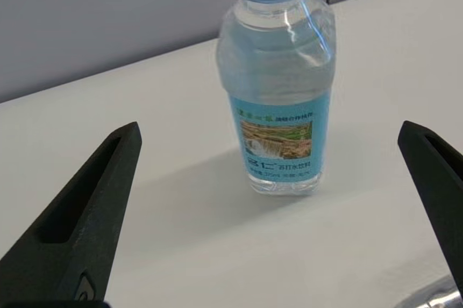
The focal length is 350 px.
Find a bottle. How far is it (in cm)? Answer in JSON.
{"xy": [277, 34], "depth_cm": 15.7}
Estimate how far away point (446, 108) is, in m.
0.291
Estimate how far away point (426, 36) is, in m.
0.342
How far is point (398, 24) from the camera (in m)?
0.358
